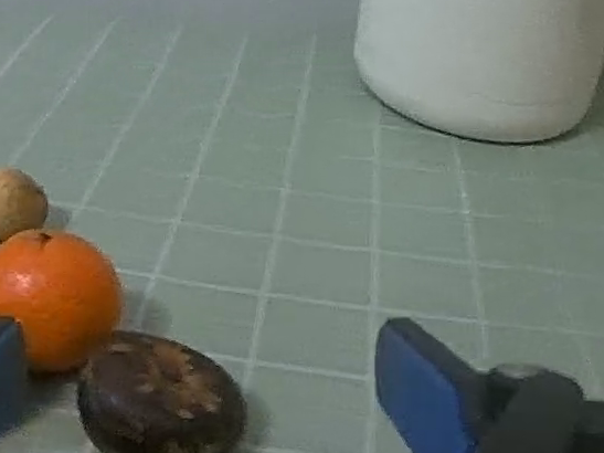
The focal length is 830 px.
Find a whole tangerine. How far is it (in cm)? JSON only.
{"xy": [49, 282], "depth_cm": 22.2}
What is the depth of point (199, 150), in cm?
36.2
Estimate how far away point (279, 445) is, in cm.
21.7
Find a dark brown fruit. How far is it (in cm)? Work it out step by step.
Location: (159, 407)
Edge pixels: (83, 370), (233, 445)
Apparent span = √((233 - 83)² + (445 - 370)²) = 168 px
True span ≈ 4.3 cm
Distance = focal length × true span / apparent span = 830 × 4.3 / 168 = 21.2 cm
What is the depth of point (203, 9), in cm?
51.7
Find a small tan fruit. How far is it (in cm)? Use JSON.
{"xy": [6, 202], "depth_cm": 28.0}
